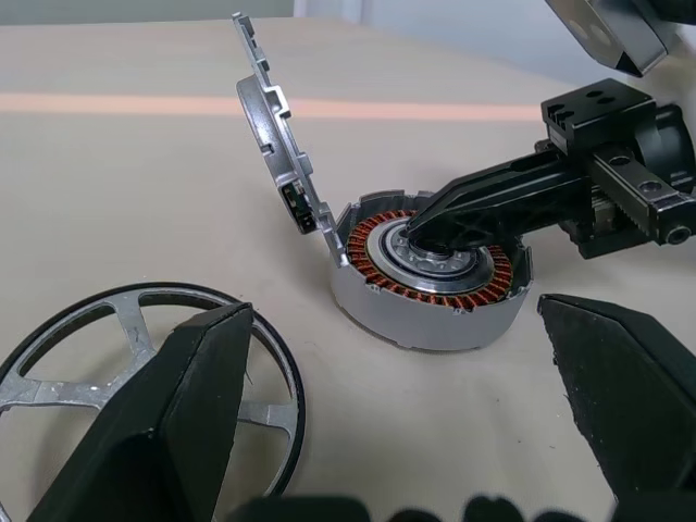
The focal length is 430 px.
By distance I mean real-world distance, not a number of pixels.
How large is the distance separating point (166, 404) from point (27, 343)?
80 millimetres

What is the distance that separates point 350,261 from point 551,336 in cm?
8.1

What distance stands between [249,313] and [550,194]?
0.119 m

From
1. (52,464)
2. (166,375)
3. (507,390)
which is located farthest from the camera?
(507,390)

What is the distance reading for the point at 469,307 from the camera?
15.9 cm

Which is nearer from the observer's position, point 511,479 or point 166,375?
point 166,375

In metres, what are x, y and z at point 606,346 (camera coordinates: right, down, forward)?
(0.047, 0.015, 0.078)

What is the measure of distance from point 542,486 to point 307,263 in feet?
0.411

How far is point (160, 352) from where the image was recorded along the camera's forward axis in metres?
0.073

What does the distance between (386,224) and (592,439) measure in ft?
0.400

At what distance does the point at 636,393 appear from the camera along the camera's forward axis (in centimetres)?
7.0

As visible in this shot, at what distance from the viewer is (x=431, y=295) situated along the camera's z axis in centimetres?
16.1

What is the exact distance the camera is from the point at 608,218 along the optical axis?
0.526 feet

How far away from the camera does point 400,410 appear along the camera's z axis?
0.144m

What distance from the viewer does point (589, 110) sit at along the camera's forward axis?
0.489 ft

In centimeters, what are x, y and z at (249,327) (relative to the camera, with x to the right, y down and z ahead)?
(-2.4, 1.6, 10.3)

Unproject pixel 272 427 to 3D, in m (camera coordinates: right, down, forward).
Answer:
(-0.022, 0.047, 0.122)

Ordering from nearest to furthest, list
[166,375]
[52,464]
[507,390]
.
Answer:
[166,375]
[52,464]
[507,390]

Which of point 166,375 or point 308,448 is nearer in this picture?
point 166,375

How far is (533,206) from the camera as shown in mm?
161

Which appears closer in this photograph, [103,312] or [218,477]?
[218,477]

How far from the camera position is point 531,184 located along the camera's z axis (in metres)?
0.160

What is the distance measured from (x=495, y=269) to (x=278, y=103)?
10.6 centimetres
